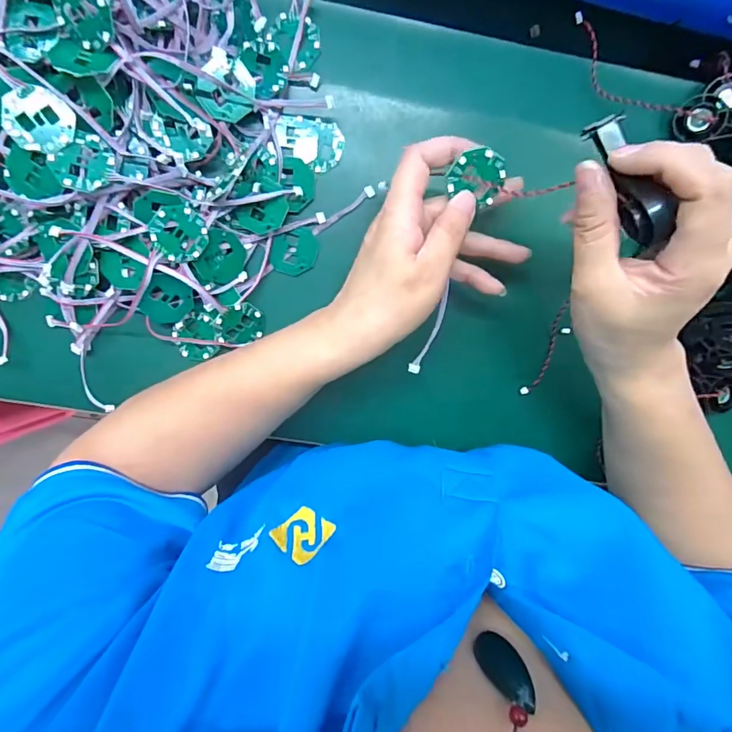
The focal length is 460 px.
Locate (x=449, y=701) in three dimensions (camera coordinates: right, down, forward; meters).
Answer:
(0.029, 0.117, 0.167)

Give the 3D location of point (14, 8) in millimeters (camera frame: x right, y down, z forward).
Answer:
(-197, -201, 243)

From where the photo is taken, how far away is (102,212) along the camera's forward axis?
0.275 metres

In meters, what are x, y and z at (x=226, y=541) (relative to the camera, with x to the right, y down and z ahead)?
(-0.069, 0.086, 0.228)

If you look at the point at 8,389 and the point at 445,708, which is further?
the point at 8,389

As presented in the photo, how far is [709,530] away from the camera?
0.295m

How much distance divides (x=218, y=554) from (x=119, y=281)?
187mm

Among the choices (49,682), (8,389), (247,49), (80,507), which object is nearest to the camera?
(49,682)

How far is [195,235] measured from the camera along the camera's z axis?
0.953 feet

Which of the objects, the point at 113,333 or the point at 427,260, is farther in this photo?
the point at 113,333

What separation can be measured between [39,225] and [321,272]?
18.5 centimetres

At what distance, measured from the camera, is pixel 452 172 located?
10.21 inches

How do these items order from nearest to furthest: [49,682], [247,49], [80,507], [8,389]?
[49,682] → [80,507] → [247,49] → [8,389]

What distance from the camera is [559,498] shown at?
0.799ft

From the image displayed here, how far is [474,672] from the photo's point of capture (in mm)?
178

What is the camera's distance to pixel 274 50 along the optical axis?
11.17 inches

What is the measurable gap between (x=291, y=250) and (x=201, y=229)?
6.1 cm

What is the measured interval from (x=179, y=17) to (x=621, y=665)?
0.370 meters

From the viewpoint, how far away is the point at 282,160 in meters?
0.299

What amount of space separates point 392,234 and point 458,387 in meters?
0.147

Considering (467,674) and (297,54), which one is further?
(297,54)

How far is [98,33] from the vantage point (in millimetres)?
236

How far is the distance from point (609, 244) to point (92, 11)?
11.52 inches
